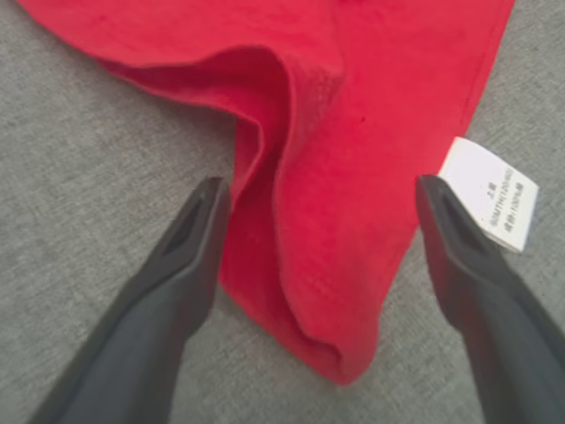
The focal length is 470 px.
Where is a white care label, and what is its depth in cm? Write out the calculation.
Position in the image: (496, 192)
Edges: (443, 162), (530, 222)
Size in pixels = √((530 − 443)² + (222 − 162)²) = 106 px
Real size ≈ 3.3 cm
Distance = focal length × real size ÷ size in pixels = 470 × 3.3 ÷ 106 = 14.6 cm
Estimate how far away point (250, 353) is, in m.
0.11
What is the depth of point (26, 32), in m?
0.14
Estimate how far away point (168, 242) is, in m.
0.08
